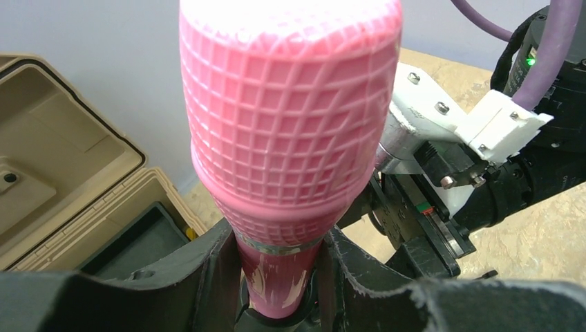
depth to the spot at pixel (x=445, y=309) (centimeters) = 3.2
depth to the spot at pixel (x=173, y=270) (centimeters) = 7.5
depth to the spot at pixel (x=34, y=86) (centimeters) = 38.2
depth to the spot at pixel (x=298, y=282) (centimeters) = 11.9
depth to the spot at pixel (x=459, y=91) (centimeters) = 66.9
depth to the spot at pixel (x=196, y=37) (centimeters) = 5.1
